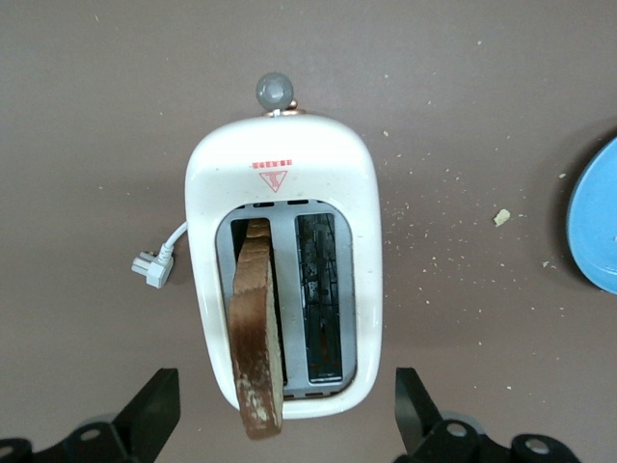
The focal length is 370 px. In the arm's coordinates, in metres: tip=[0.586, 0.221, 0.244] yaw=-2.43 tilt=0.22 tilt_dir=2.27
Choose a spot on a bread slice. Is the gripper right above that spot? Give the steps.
Bread slice: at (254, 332)
Going straight down, the gripper lands at: (296, 286)
Offset right in the image ≈ -0.019 m
Offset up in the image ≈ 0.006 m (measured in the arm's xy plane; from this camera angle, the point appears below the landing spot)
Image right, in the arm's axes = (cos(yaw), sin(yaw)) = (cos(-2.43), sin(-2.43)) = (-0.757, -0.653)
Image up, in the arm's axes = (-sin(yaw), cos(yaw)) = (0.653, -0.757)
Move = offset right × image right + offset up × image up = -0.019 × (-0.757, -0.653) + 0.006 × (0.653, -0.757) = (0.018, 0.008) m
Target = tip + move = (0.586, 0.221) + (0.018, 0.008) = (0.604, 0.229) m
Length of the move = √(0.018² + 0.008²) = 0.01970 m
Lined up (within 0.02 m)? 0.01970 < 0.02, so yes
